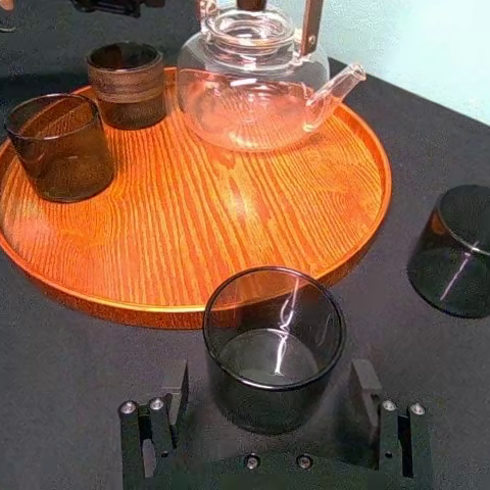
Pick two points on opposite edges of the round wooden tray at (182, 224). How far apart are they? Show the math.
Physical span: about 31.2 cm
Edges: (8, 256), (374, 134)
Span in the image = sqrt((374 - 8)^2 + (256 - 134)^2) = 386 px
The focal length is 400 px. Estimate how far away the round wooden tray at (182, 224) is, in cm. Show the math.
Depth = focal length * physical span / span in the image = 400 * 31.2 / 386 = 32.3 cm
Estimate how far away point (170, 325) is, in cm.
24.1
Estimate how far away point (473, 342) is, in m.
0.245
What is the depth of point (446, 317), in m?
0.257
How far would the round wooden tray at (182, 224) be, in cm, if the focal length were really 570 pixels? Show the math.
Depth = focal length * physical span / span in the image = 570 * 31.2 / 386 = 46.1 cm
